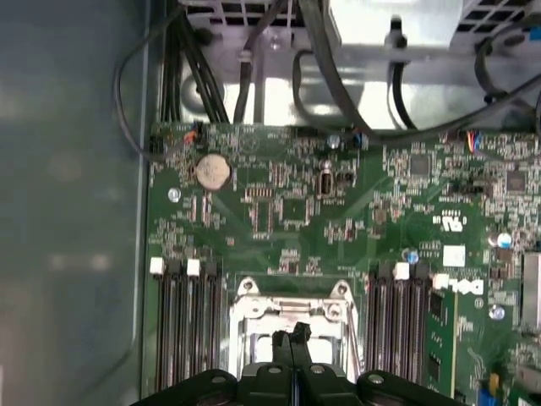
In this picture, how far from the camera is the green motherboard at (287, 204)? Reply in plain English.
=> The photo places the green motherboard at (287, 204) at a depth of 0.201 m.
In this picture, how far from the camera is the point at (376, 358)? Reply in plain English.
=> The camera sees the point at (376, 358) at a depth of 0.197 m.
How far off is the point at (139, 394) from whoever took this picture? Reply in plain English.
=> From the lens, the point at (139, 394) is about 0.203 m away.
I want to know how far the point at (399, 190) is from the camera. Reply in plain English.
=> The point at (399, 190) lies at roughly 0.201 m from the camera.
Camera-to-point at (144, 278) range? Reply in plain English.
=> As far as I can tell, the point at (144, 278) is 0.201 m from the camera.
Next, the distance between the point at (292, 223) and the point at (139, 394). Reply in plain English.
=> Going straight from the point at (292, 223) to the point at (139, 394) covers 0.140 m.
